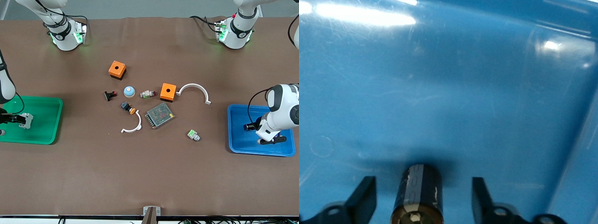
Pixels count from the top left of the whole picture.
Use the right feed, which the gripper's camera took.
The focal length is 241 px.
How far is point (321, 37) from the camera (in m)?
0.14
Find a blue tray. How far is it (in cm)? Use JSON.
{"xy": [424, 48], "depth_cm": 14.7}
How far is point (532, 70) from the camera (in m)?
0.15
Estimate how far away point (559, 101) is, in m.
0.16
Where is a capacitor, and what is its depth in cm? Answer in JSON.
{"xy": [418, 203], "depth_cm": 13.3}
